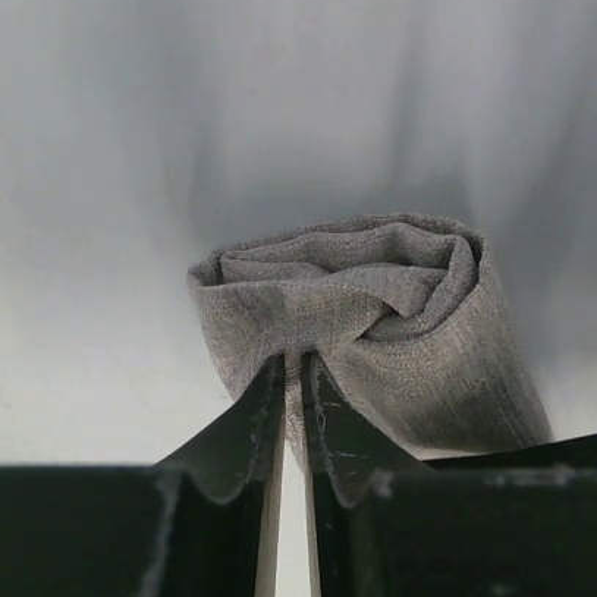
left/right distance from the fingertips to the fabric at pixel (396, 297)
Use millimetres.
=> 23 millimetres right
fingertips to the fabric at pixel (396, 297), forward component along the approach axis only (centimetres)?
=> 0.9 centimetres
